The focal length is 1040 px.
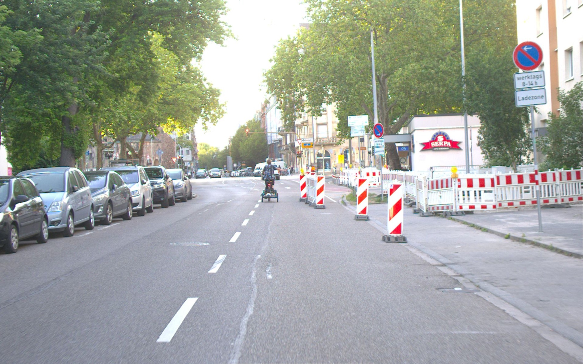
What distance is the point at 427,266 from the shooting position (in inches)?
623

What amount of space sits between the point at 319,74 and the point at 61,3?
43.1 meters

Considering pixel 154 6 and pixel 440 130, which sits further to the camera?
pixel 440 130

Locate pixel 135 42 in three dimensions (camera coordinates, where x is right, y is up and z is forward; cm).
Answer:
(-669, 586, 4528)

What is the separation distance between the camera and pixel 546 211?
28101mm

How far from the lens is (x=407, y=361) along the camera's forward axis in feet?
26.5

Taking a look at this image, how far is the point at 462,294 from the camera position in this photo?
12539 mm

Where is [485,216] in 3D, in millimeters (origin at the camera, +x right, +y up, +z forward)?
(5016, -982, 26653)

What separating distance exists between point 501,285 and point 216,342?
525 cm

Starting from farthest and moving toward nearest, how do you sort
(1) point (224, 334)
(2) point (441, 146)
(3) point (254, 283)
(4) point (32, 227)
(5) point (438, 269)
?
(2) point (441, 146)
(4) point (32, 227)
(5) point (438, 269)
(3) point (254, 283)
(1) point (224, 334)

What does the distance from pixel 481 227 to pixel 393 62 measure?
5063cm

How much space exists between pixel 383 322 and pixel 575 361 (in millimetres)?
2458

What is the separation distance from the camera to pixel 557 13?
4868 centimetres

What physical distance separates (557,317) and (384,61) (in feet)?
217

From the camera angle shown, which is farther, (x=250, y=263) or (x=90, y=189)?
(x=90, y=189)

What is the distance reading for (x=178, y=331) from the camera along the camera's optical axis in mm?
9462

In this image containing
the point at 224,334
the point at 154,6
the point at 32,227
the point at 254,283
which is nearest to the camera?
the point at 224,334

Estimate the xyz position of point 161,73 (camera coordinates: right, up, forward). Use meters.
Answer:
(-5.86, 4.77, 47.67)

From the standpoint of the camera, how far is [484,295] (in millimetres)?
12252

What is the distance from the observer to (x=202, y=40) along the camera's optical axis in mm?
45538

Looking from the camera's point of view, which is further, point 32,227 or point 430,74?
point 430,74

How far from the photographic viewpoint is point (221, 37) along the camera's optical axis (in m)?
45.1

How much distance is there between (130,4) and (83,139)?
658 cm
